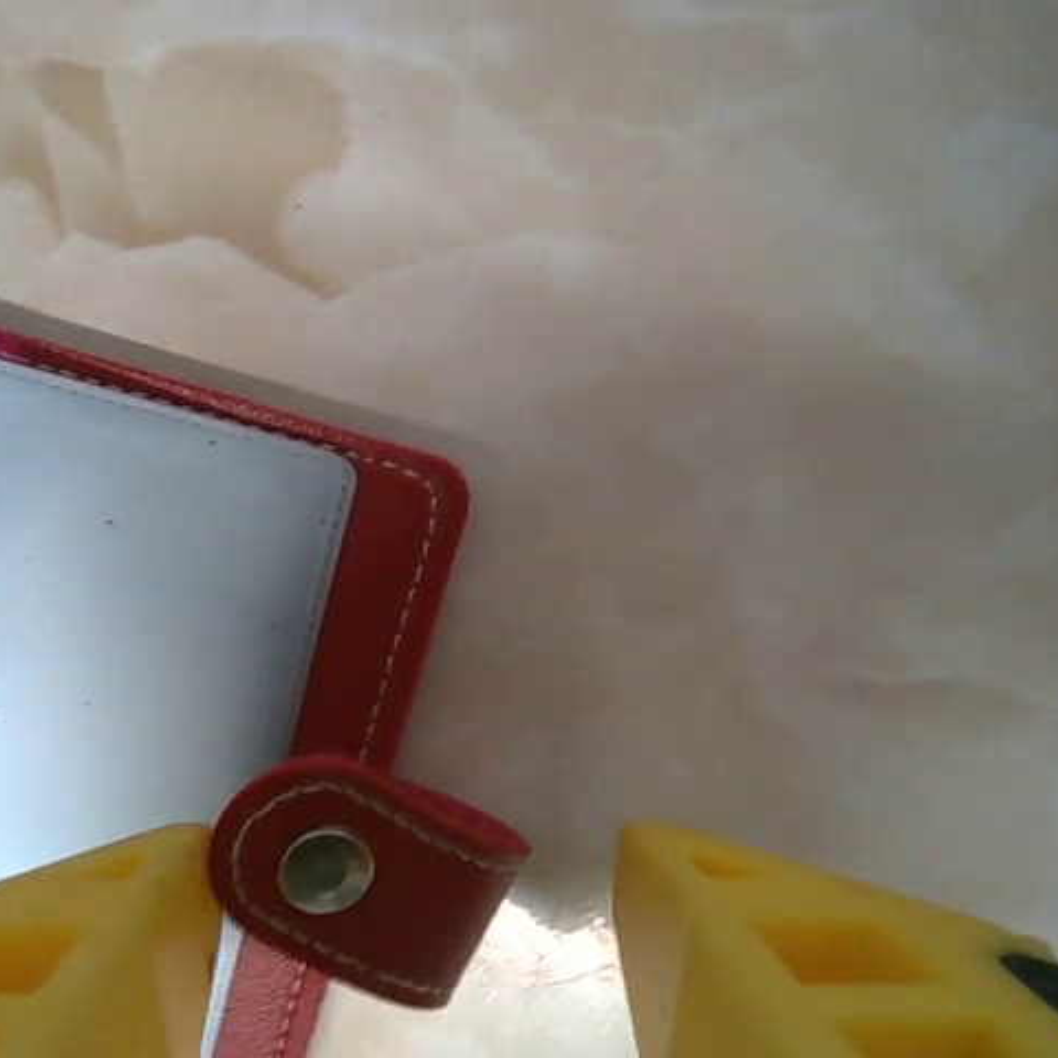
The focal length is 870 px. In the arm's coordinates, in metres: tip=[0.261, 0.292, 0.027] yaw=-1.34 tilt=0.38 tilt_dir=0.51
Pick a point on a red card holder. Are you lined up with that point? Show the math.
Red card holder: pixel (331, 810)
Where the gripper would land: (418, 866)
Offset right in the image ≈ -0.008 m
Offset up in the image ≈ 0.010 m
Image right, in the arm's axes = (cos(yaw), sin(yaw)) = (cos(-1.34), sin(-1.34)) = (0.229, -0.973)
Image up, in the arm's axes = (-sin(yaw), cos(yaw)) = (0.973, 0.229)
Move = offset right × image right + offset up × image up = -0.008 × (0.229, -0.973) + 0.010 × (0.973, 0.229) = (0.008, 0.010) m
Target = tip + move = (0.261, 0.292) + (0.008, 0.010) = (0.269, 0.302) m
Length of the move = √(0.008² + 0.010²) = 0.013 m
Lined up (within 0.02 m)? 0.013 < 0.02, so yes
